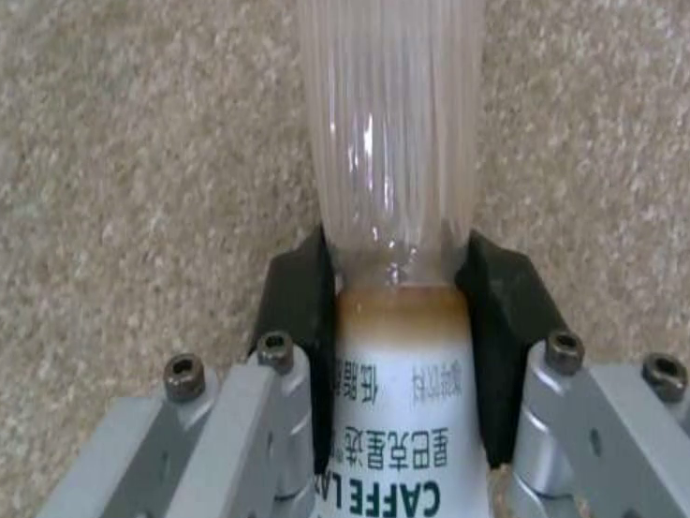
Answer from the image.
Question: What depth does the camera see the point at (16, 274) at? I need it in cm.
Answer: Roughly 12.9 cm

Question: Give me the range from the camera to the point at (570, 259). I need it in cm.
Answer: Roughly 15.0 cm

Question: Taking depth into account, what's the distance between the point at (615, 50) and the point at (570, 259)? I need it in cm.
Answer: Roughly 6.0 cm

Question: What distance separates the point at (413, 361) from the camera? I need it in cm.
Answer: Roughly 10.3 cm

